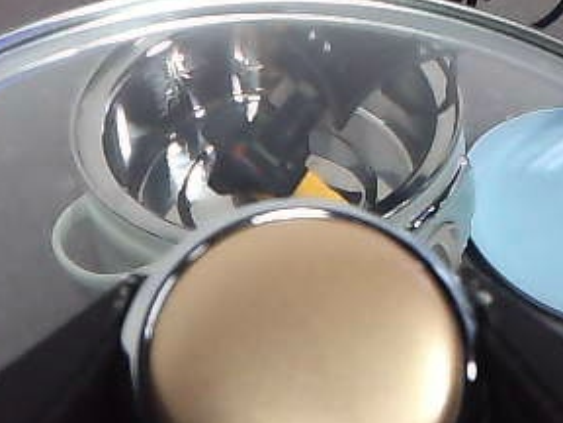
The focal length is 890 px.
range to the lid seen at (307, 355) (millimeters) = 102
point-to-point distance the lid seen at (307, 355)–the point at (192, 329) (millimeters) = 14
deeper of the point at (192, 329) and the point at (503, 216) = point at (503, 216)
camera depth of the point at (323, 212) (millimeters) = 115
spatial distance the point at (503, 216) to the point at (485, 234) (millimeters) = 20
